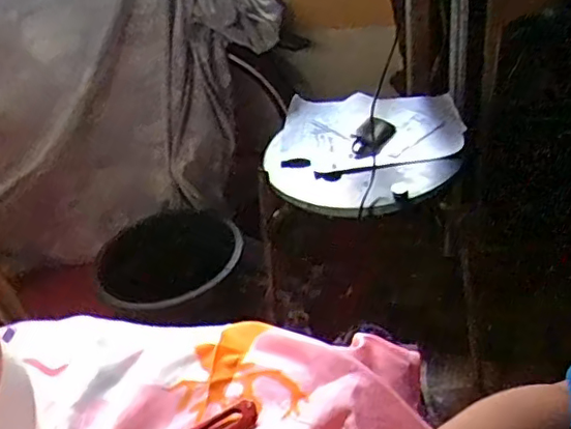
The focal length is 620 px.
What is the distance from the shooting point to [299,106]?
128.4cm

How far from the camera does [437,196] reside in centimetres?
103.0

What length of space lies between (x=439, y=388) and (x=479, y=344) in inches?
5.03

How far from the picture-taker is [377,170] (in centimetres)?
109.8

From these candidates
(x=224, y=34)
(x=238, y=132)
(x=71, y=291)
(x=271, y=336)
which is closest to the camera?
(x=271, y=336)

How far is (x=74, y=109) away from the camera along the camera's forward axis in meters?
1.569

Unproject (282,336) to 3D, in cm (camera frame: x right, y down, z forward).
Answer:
(-0.2, 10.0, 51.0)

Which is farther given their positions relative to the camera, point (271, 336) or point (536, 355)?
point (536, 355)

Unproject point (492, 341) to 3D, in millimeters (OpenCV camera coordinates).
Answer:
(422, 258, 1248)

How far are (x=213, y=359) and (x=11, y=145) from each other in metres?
1.276

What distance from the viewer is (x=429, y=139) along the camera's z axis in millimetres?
1141

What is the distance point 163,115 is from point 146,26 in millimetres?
221

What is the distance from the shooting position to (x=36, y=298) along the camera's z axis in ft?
5.689

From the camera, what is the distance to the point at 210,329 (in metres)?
0.581

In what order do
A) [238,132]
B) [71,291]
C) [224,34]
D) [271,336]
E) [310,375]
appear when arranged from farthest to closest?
[71,291] > [238,132] > [224,34] > [271,336] > [310,375]

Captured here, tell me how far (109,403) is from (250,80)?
1.105m

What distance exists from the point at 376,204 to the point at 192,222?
570mm

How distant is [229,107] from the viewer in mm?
1550

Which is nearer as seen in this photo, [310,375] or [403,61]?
[310,375]

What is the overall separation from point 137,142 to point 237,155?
0.850 feet

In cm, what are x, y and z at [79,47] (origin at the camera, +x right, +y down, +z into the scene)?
(-50.9, -41.3, 155.8)

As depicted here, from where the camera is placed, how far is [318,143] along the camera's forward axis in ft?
3.934

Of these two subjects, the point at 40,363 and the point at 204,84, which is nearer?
the point at 40,363
